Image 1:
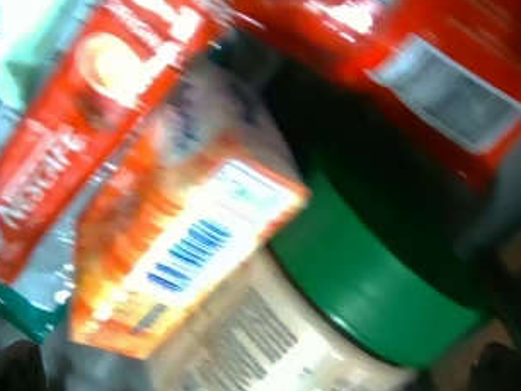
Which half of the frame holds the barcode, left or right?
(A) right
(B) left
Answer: (A)
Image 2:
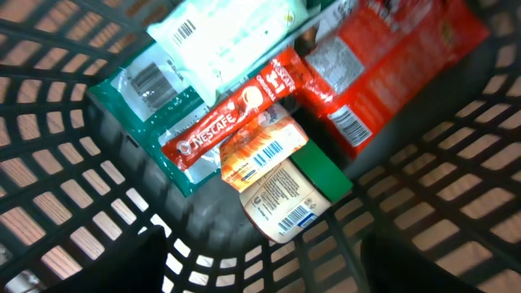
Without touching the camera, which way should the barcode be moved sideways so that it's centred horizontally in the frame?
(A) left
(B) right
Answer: (A)
